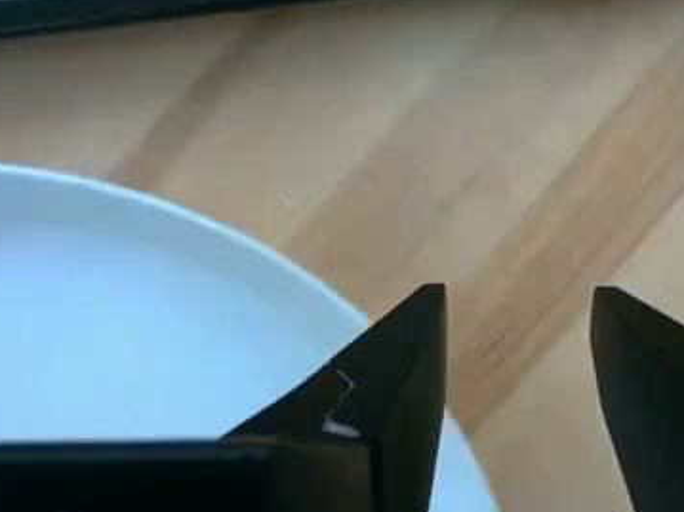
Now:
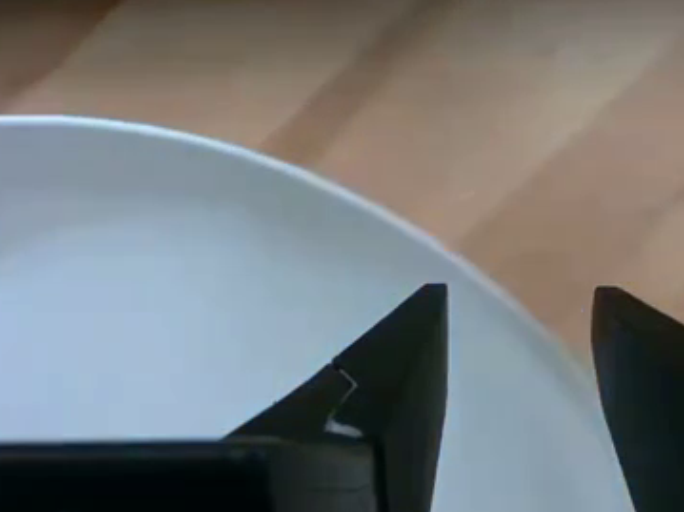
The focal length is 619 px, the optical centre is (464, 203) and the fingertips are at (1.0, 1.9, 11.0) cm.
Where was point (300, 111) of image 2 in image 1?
[138, 144]
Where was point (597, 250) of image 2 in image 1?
[399, 242]
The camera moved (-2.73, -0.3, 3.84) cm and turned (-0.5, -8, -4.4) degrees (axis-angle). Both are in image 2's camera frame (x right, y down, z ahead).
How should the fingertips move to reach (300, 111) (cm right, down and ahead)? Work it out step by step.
Match in image 1: (138, 144)
Lens distortion: small
Without the rotation = (138, 144) rotated by (0.5, 8, 4.4) degrees = (246, 122)
Parallax in x = 246 - 300 = -54 px
Pixels from centre = 246 - 464 = -218 px
Depth = (focal length * move right - pixels from centre * move ahead) / parallax = (619 * (-2.73) - (-218) * 3.84) / (-54) = (-1689.87 - (-837.12)) / (-54) = -852.75 / (-54) = 15.8 cm
Right of the camera = (x - centre x) * depth / focal length = (300 - 464) * 15.8 / 619 = -4.2 cm
Down from the camera = (y - centre y) * depth / focal length = (111 - 203) * 15.8 / 619 = -2.3 cm
Offset = (right, down, depth) - fingertips = (-4.2, -2.3, 15.8) - (1.0, 1.9, 11.0) = (-5.2, -4.2, 4.8) cm
Between the fingers? no
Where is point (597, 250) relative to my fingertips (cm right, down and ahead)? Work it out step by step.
Match in image 1: (399, 242)
Lens distortion: small
Without the rotation = (399, 242) rotated by (0.5, 8, 4.4) degrees = (483, 235)
Parallax in x = 483 - 597 = -114 px
Pixels from centre = 483 - 464 = 19 px
Depth = (focal length * move right - pixels from centre * move ahead) / parallax = (619 * (-2.73) - 19 * 3.84) / (-114) = (-1689.87 - 72.96) / (-114) = -1762.83 / (-114) = 15.5 cm
Right of the camera = (x - centre x) * depth / focal length = (597 - 464) * 15.5 / 619 = 3.3 cm
Down from the camera = (y - centre y) * depth / focal length = (250 - 203) * 15.5 / 619 = 1.2 cm
Offset = (right, down, depth) - fingertips = (3.3, 1.2, 15.5) - (1.0, 1.9, 11.0) = (2.3, -0.7, 4.5) cm
Between the fingers? no
